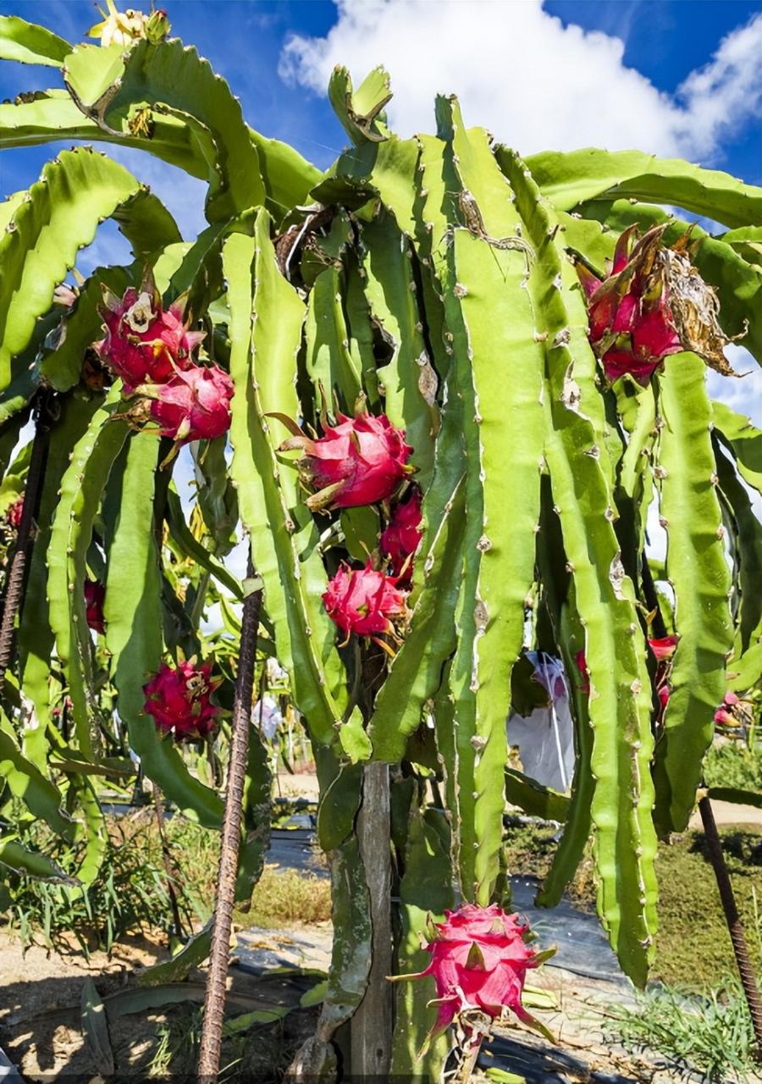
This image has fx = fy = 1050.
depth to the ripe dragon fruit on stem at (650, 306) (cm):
87.0
